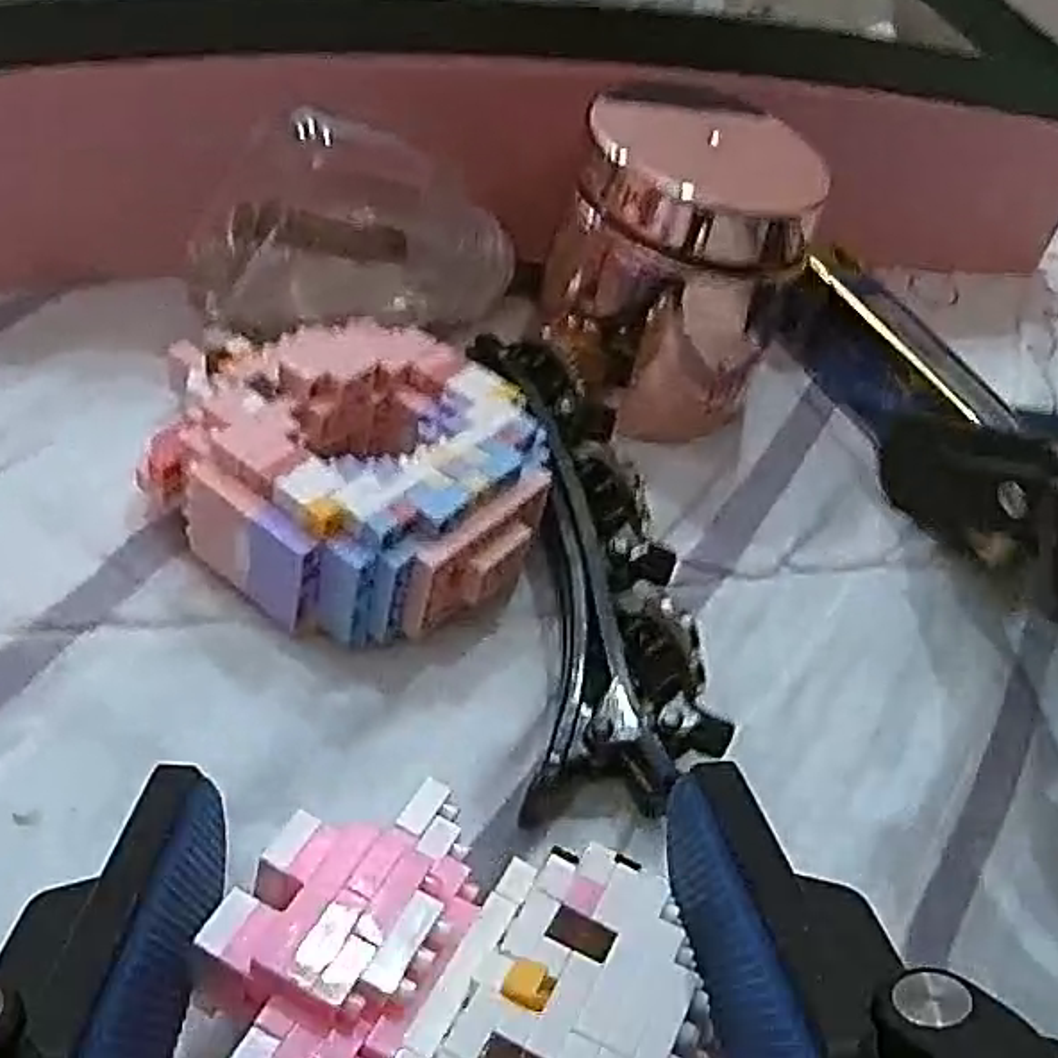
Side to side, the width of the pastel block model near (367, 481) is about 5.6 centimetres.
